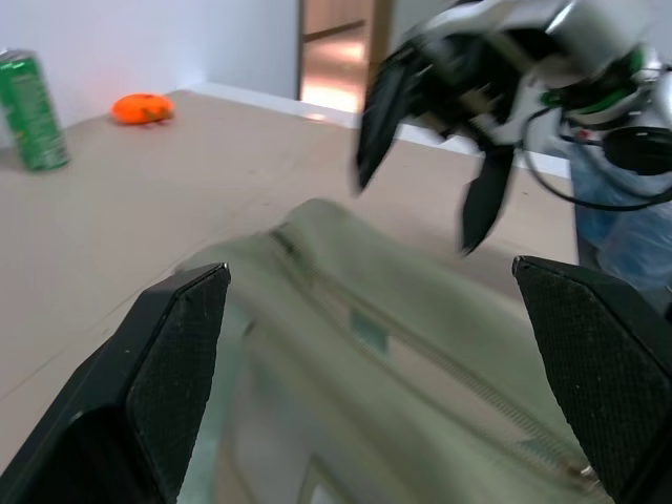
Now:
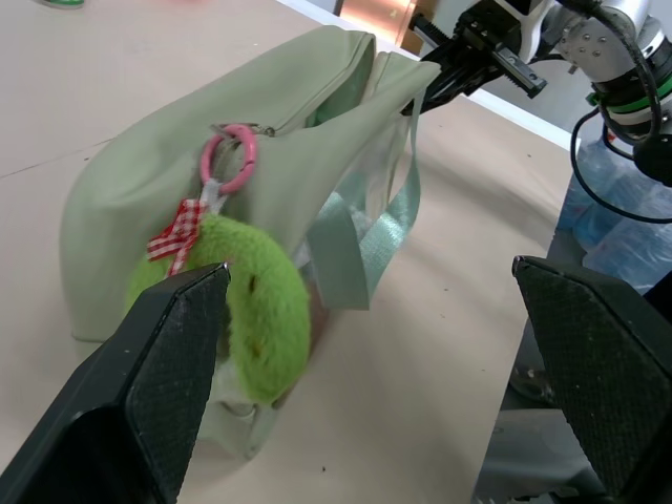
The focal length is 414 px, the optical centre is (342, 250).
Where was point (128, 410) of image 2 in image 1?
on the gripper
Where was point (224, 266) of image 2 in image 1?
on the gripper
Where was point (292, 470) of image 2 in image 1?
out of view
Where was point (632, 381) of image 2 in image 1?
on the gripper
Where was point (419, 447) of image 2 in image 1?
out of view
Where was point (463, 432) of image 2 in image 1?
out of view
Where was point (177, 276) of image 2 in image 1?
on the gripper
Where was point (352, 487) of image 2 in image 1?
out of view
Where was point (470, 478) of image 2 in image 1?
out of view
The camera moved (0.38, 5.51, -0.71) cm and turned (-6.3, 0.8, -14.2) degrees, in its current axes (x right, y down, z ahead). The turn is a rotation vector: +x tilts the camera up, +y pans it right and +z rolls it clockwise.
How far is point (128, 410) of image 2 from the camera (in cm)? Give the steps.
Same point in image 1: it moves with the camera, so can't triangulate
Depth ~ 5.7 cm
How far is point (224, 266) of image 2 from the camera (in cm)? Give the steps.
Same point in image 1: it moves with the camera, so can't triangulate
Depth ~ 10.1 cm
